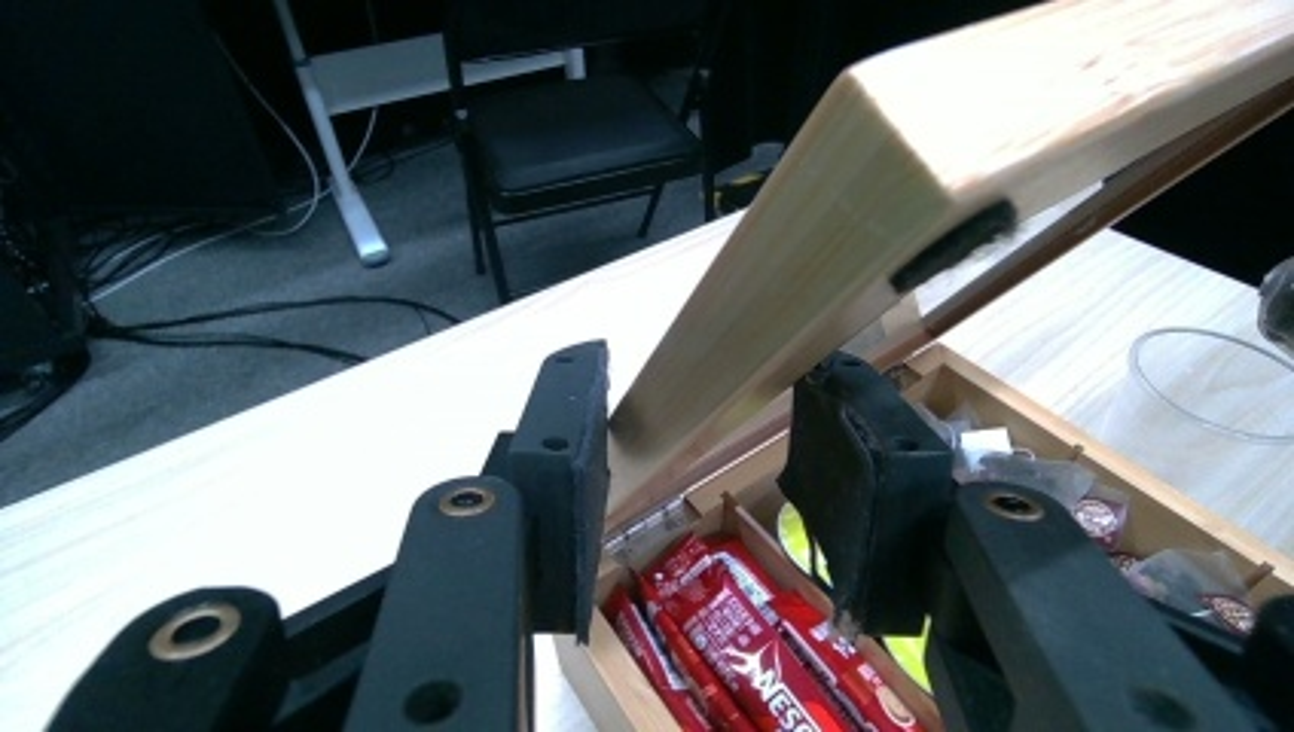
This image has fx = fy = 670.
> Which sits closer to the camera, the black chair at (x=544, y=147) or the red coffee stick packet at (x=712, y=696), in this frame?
The red coffee stick packet.
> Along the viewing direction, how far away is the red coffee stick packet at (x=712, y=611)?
22.8 centimeters.
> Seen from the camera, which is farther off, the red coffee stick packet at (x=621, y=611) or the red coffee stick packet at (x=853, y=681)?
The red coffee stick packet at (x=621, y=611).
